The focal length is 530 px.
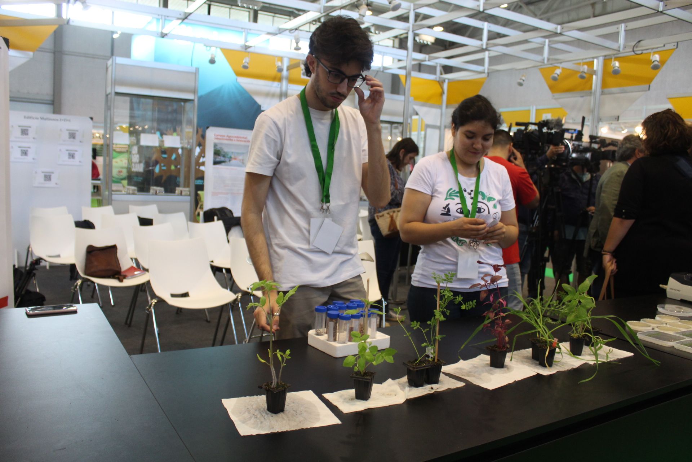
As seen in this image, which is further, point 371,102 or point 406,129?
point 406,129

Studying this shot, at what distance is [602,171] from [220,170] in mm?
4716

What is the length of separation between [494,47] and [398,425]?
282 inches

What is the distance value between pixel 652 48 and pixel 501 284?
5.79m

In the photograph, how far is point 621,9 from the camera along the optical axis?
9312 mm

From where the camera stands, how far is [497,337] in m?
1.37

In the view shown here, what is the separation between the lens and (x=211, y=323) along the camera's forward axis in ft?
14.8

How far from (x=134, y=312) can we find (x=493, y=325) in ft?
12.6

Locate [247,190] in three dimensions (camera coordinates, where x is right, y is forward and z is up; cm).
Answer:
(-28, 154, 12)

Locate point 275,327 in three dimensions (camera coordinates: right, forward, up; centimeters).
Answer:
(-16, 123, -22)

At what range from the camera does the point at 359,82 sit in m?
1.58

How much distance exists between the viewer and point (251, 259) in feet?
5.11

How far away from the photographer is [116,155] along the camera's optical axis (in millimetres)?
7199

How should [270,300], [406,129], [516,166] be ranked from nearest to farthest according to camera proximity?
[270,300]
[516,166]
[406,129]

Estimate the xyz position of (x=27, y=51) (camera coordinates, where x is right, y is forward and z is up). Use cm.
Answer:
(-382, 641, 215)

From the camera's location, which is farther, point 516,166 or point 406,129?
point 406,129

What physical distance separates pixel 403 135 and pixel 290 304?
3.82 m

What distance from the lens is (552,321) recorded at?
1.39 meters

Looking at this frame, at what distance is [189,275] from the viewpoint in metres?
3.73

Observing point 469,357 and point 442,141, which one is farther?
point 442,141

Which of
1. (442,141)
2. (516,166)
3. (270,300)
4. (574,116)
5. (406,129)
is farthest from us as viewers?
(442,141)

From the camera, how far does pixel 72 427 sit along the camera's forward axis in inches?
35.2

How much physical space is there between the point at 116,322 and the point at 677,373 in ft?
13.6
